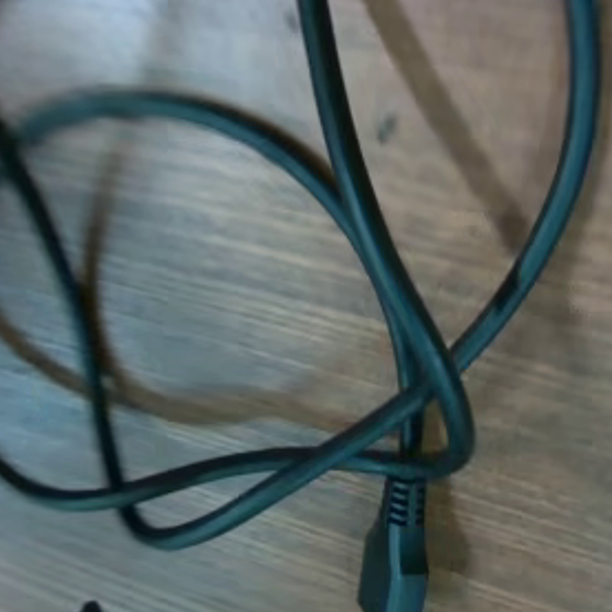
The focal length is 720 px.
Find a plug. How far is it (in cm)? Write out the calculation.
Location: (394, 546)
Edges: (362, 569), (426, 575)
Size in pixels = sqrt((426 - 362)**2 + (575 - 569)**2) = 64 px
Actual size ~ 1.7 cm
Distance from the camera = focal length * actual size / size in pixels = 720 * 1.7 / 64 = 19.1 cm
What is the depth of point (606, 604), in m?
0.18
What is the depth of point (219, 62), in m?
0.15
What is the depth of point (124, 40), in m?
0.16
